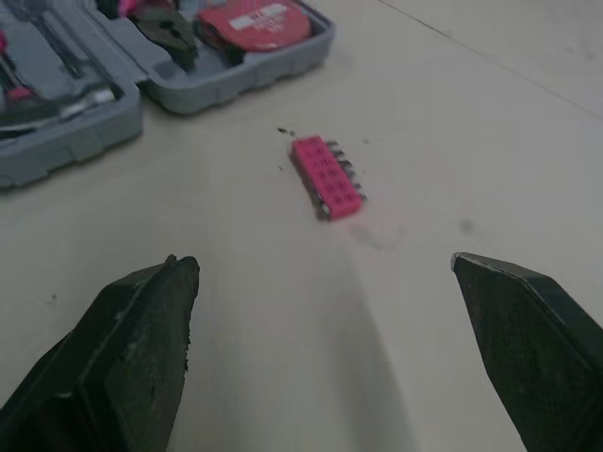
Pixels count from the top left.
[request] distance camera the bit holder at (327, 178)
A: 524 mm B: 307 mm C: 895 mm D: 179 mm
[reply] D
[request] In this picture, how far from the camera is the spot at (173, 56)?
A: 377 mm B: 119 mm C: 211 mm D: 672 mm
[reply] C
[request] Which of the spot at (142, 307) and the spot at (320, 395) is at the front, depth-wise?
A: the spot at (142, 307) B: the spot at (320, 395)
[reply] A
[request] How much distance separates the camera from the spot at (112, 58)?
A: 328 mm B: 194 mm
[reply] B
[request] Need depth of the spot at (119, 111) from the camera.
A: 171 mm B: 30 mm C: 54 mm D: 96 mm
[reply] A
